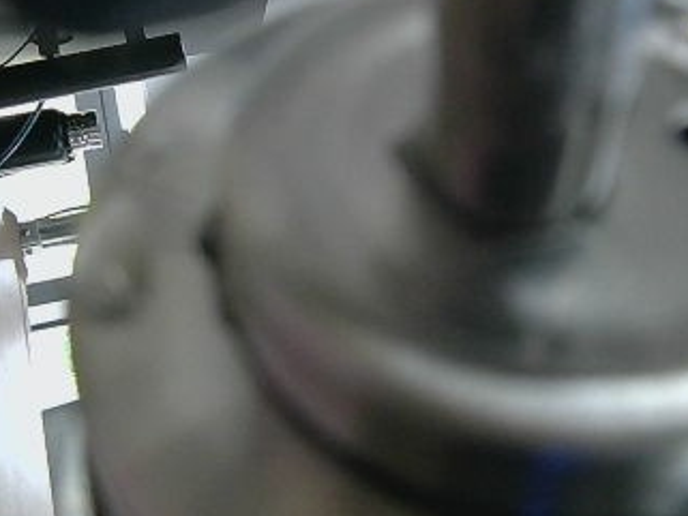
Depth to the spot at (189, 467), please.
[a] 0.054 metres [b] 0.128 metres [c] 0.083 metres
[b]
Tell me: the spot at (605, 131) or the spot at (346, 84), which is nearer the camera?
[a] the spot at (605, 131) [b] the spot at (346, 84)
[a]
Guess how far the spot at (536, 403) is from the lens.
[a] 0.128 metres [b] 0.074 metres
[a]
If you stretched a string from the spot at (189, 467) straight to the spot at (622, 375), how long would it be?
[a] 0.033 metres [b] 0.057 metres
[b]
Between the spot at (594, 41) and the spot at (346, 84), what's the distance?
[a] 0.031 metres [b] 0.080 metres [c] 0.050 metres
[c]
Compute the depth of the spot at (258, 320) in camera coordinates.
[a] 0.090 metres [b] 0.205 metres [c] 0.060 metres [d] 0.136 metres
[d]
Range to the spot at (622, 375)?
[a] 0.131 metres [b] 0.186 metres
[a]
the depth at the spot at (594, 41)?
[a] 0.027 metres [b] 0.013 metres [c] 0.057 metres [d] 0.116 metres
[d]
